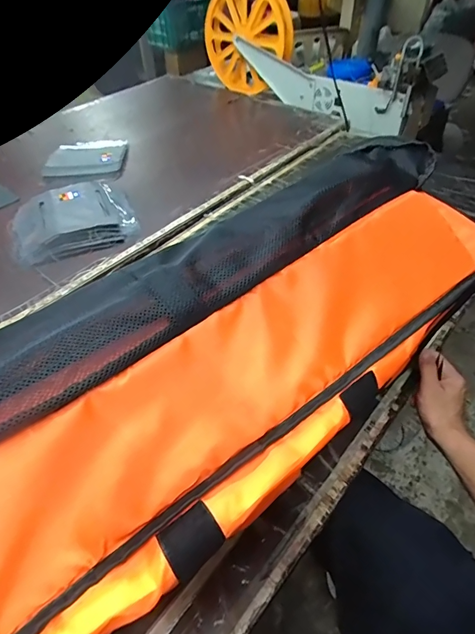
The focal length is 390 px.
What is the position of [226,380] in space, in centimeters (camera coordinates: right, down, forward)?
(-0.9, 5.0, 30.7)

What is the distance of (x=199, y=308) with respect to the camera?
0.302 m

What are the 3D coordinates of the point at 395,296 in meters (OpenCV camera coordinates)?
(0.144, -0.019, 0.353)

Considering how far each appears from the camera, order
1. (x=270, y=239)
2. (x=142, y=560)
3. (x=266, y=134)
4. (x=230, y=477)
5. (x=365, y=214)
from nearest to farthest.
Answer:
(x=142, y=560), (x=230, y=477), (x=270, y=239), (x=365, y=214), (x=266, y=134)

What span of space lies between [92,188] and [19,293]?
376 mm

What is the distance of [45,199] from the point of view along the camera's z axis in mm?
975

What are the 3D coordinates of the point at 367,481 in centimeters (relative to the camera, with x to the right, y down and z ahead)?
(21.7, 27.5, 65.0)

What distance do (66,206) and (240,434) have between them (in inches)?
33.26

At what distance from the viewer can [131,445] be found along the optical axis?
27.4 cm

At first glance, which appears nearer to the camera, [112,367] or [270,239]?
[112,367]

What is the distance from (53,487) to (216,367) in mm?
134

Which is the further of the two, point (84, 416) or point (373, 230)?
point (373, 230)

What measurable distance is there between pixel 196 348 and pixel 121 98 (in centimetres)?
178.9

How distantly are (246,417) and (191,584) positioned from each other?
0.892 feet

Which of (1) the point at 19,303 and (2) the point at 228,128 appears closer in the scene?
(1) the point at 19,303

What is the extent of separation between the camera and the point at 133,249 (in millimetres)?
881

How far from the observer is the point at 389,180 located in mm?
400

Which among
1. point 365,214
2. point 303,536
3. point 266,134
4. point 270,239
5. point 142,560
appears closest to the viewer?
point 142,560

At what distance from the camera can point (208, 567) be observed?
458 mm

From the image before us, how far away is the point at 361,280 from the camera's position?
1.143 feet

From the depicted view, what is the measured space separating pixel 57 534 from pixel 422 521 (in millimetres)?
533

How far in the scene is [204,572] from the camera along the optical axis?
1.492 feet

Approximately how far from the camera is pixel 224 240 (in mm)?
344
